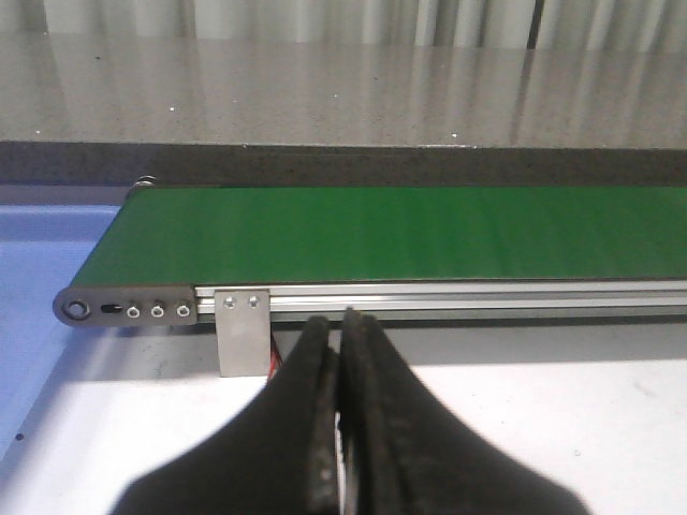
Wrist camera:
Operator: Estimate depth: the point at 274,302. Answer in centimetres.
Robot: 33.1
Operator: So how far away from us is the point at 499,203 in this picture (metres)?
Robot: 0.440
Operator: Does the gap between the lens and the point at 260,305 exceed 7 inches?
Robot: yes
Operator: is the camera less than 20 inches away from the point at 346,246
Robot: yes
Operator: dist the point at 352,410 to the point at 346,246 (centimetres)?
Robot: 27.5
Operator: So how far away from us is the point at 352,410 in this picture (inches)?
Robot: 3.8
